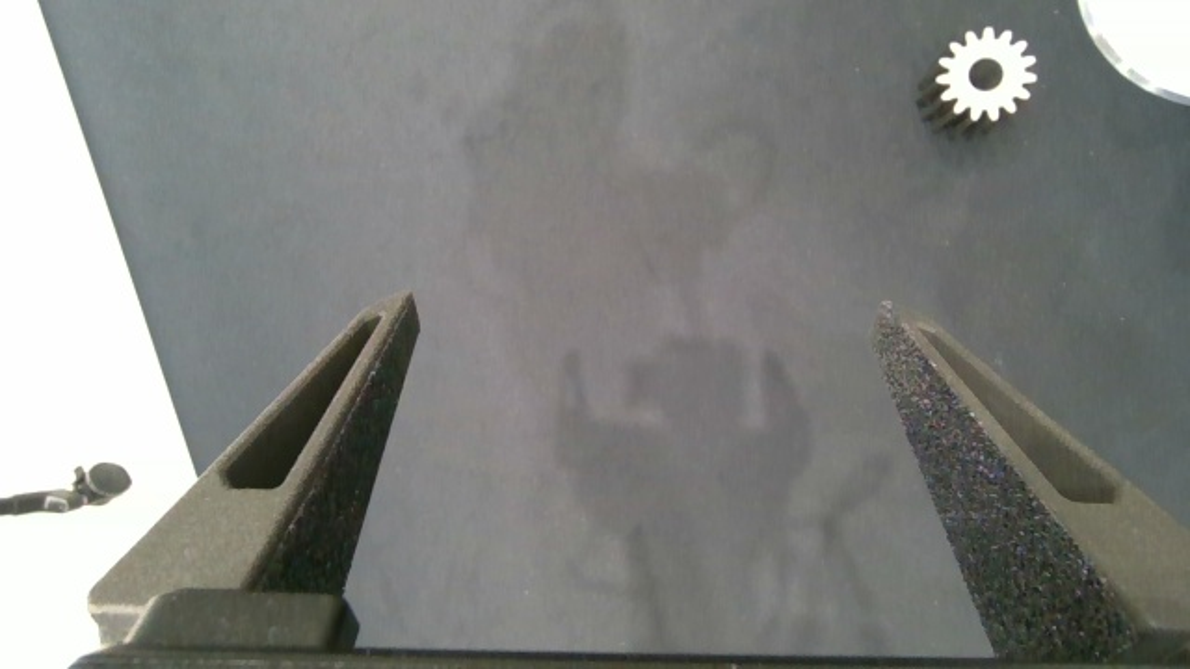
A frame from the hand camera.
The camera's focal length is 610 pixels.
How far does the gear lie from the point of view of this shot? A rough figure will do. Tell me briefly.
Approximately 282 millimeters.
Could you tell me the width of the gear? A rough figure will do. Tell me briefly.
roughly 39 millimeters
